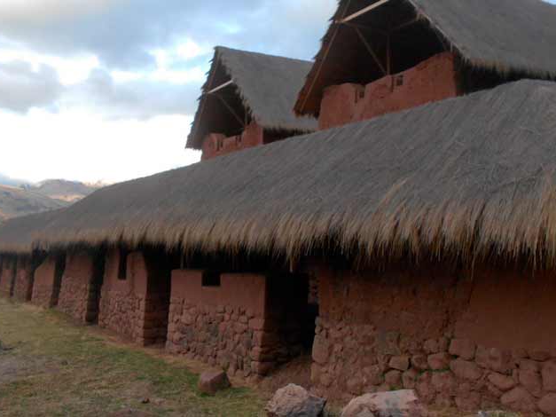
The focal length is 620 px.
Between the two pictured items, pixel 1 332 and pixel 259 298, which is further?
pixel 1 332

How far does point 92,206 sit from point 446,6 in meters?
9.78

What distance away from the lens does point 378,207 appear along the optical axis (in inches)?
224

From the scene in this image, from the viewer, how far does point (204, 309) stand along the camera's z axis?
30.2 ft

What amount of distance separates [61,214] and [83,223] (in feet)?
14.3

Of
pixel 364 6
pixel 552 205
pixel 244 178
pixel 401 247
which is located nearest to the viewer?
pixel 552 205

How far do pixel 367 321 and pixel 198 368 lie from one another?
3.44m

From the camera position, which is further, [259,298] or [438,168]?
[259,298]

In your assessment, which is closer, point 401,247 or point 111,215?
point 401,247

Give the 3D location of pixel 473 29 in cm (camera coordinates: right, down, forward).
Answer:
(327, -300, 1031)

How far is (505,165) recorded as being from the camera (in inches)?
198

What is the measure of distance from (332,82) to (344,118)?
1130 millimetres

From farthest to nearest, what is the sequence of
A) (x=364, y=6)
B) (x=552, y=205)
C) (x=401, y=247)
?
(x=364, y=6), (x=401, y=247), (x=552, y=205)

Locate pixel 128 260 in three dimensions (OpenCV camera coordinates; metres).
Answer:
(-2.93, 1.01, 12.12)

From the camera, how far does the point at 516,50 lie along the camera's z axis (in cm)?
1033

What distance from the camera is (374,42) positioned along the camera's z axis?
40.0 feet

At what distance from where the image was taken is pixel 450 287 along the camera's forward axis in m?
5.52

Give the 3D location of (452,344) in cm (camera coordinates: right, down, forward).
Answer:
(154, 120, 541)

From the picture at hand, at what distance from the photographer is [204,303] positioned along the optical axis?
9207 mm

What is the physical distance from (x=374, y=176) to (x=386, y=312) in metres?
1.42

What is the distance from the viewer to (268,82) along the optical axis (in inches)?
681

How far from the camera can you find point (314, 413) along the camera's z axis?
5.42 metres

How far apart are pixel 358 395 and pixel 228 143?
12.2m
